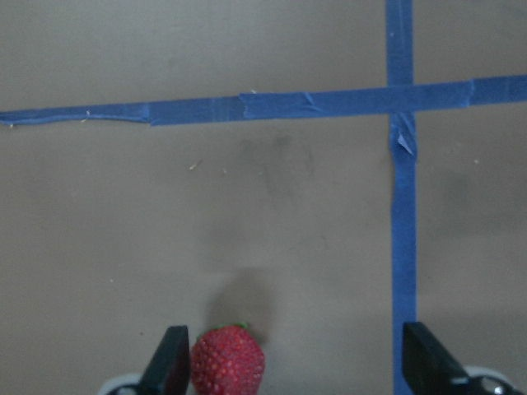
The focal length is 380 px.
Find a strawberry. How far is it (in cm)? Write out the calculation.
Location: (227, 358)
Edge pixels: (191, 359), (264, 359)
Apparent size = 264 − 191 = 73 px
True size ≈ 2.9 cm
Depth = focal length × true size / apparent size = 380 × 2.9 / 73 = 15.1 cm
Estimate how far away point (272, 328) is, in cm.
17.0
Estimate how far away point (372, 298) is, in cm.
16.4
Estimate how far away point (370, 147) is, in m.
0.153
